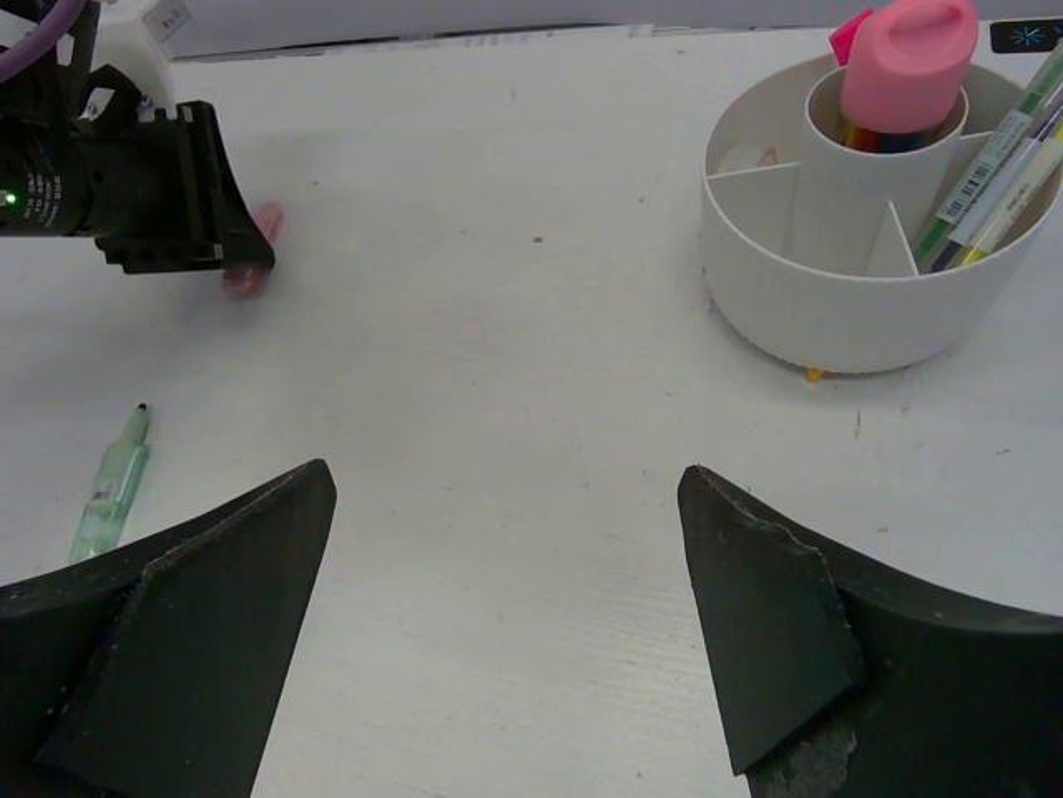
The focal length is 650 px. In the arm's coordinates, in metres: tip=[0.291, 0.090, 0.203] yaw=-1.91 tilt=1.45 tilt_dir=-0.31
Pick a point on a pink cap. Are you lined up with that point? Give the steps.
Pink cap: at (909, 59)
Spot straight below the gripper: (608, 650)
Gap right in the picture ≈ 0.140 m
Gap up in the picture ≈ 0.169 m
Picture right, in the arm's axes = (cos(yaw), sin(yaw)) = (cos(-1.91), sin(-1.91)) = (-0.333, -0.943)
Picture up, in the arm's axes = (-sin(yaw), cos(yaw)) = (0.943, -0.333)
Move = gap right × picture right + gap up × picture up = 0.140 × (-0.333, -0.943) + 0.169 × (0.943, -0.333) = (0.113, -0.188) m
Target = tip + move = (0.291, 0.090) + (0.113, -0.188) = (0.404, -0.098) m
Distance to move = √(0.113² + (-0.188)²) = 0.219 m
Lined up (within 0.02 m)? 0.219 ≥ 0.02, so no
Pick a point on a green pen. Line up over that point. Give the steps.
Green pen: at (117, 482)
Spot straight below the gripper: (608, 650)
Gap right in the picture ≈ -0.298 m
Gap up in the picture ≈ 0.106 m
Picture right, in the arm's axes = (cos(yaw), sin(yaw)) = (cos(-1.91), sin(-1.91)) = (-0.333, -0.943)
Picture up, in the arm's axes = (-sin(yaw), cos(yaw)) = (0.943, -0.333)
Move = gap right × picture right + gap up × picture up = -0.298 × (-0.333, -0.943) + 0.106 × (0.943, -0.333) = (0.199, 0.246) m
Target = tip + move = (0.291, 0.090) + (0.199, 0.246) = (0.490, 0.336) m
Distance to move = √(0.199² + 0.246²) = 0.316 m
Lined up before moving (within 0.02 m)? 0.316 ≥ 0.02, so no
